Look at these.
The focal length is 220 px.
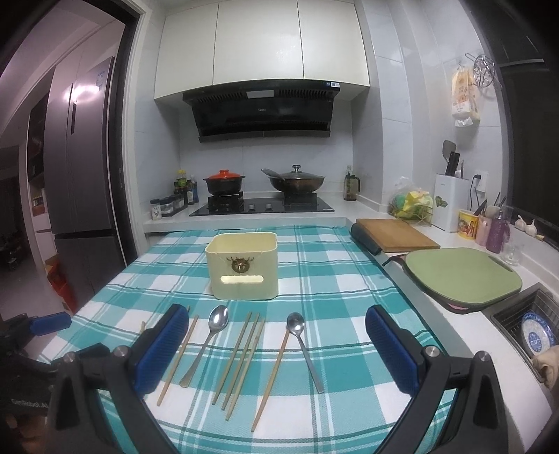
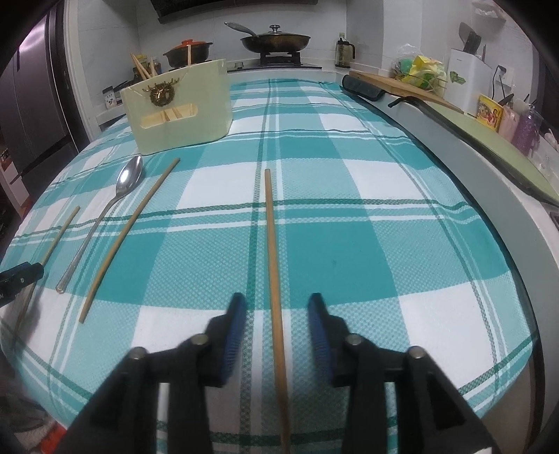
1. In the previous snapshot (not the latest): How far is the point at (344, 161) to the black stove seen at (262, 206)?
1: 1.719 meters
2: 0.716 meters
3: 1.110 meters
2
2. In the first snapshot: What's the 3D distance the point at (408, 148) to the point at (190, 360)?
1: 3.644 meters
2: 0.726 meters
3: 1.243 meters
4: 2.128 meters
3
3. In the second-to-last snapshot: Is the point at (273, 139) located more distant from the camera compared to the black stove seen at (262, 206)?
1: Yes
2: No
1
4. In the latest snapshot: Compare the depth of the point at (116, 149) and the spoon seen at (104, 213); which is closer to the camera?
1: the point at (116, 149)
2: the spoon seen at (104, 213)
2
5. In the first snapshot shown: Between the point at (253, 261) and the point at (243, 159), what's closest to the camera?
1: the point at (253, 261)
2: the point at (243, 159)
1
